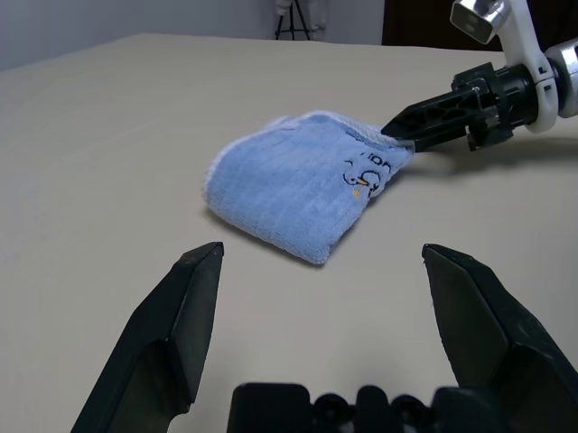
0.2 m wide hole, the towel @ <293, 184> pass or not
Yep.
